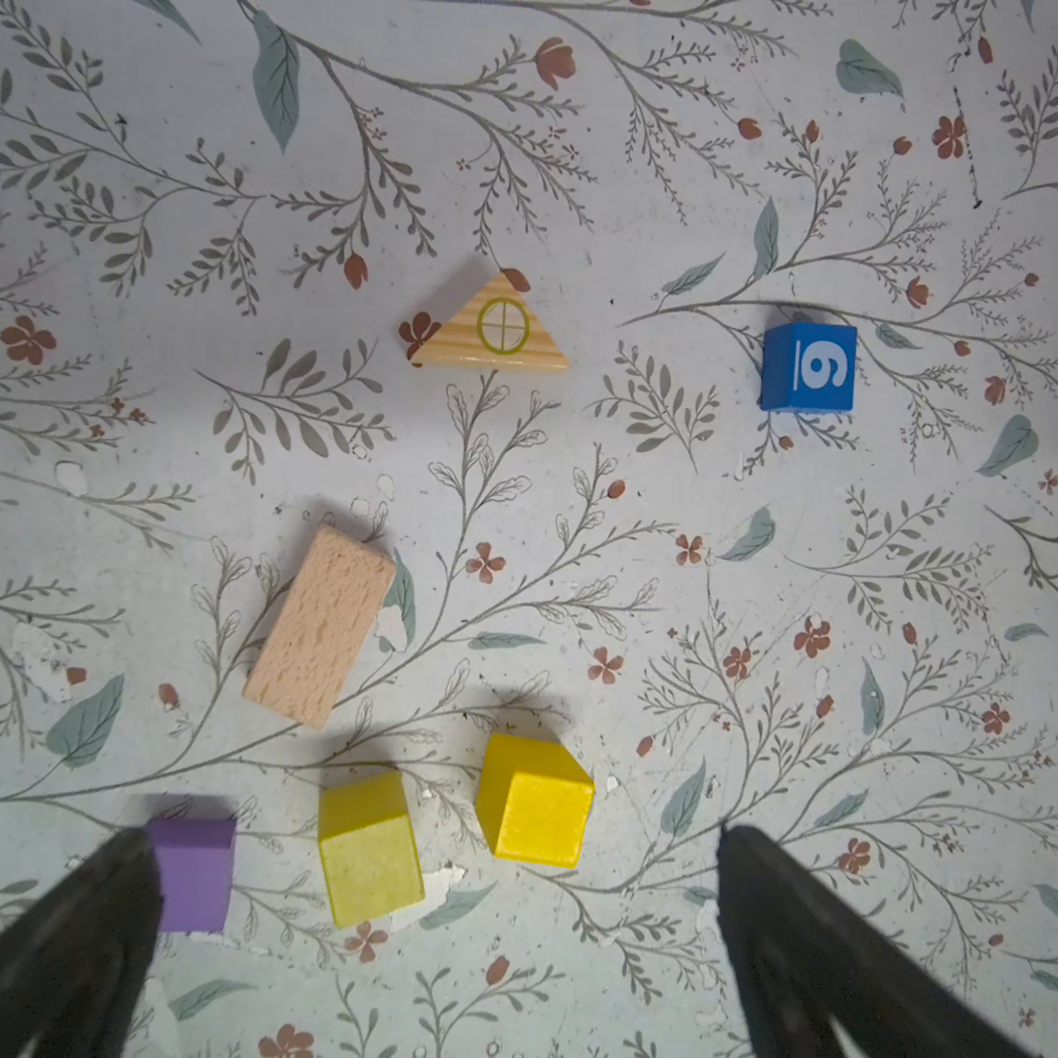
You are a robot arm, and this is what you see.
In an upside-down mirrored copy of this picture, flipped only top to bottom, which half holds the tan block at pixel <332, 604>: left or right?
left
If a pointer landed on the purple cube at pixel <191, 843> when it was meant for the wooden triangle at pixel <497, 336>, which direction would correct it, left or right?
right
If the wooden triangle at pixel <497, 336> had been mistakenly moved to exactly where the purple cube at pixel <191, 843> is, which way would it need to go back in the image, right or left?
right
